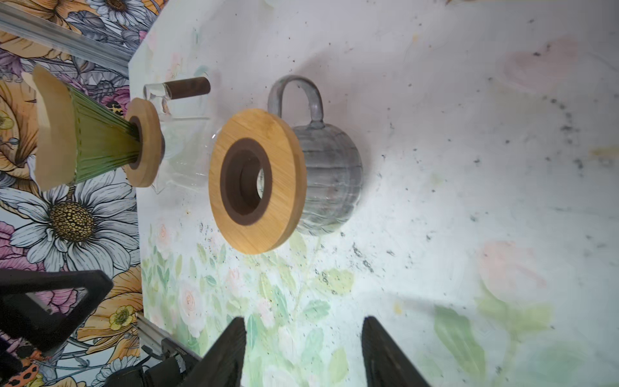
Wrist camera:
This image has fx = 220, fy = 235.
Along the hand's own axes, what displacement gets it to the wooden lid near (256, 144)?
Left: 3.1 cm; up: 5.5 cm; forward: 9.1 cm

